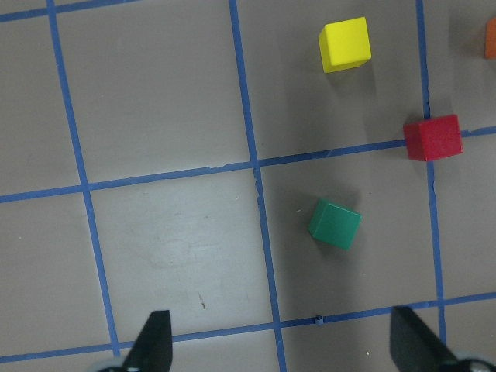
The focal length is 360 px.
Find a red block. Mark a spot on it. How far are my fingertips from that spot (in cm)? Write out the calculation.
Where the fingertips would meet: at (277, 316), depth ≈ 16.0 cm
Red block: at (432, 139), depth ≈ 44.4 cm
Ahead = object depth - fingertip depth = 44.4 - 16.0 = 28.4 cm
Right of the fingertips ≈ 21.4 cm
Down from the fingertips ≈ -11.7 cm
Total distance = √(ahead² + right² + down²) = √(28.4² + 21.4² + (-11.7)²) = 37.4 cm
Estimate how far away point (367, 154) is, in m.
0.496
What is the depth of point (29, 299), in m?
0.520
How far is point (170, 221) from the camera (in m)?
0.506
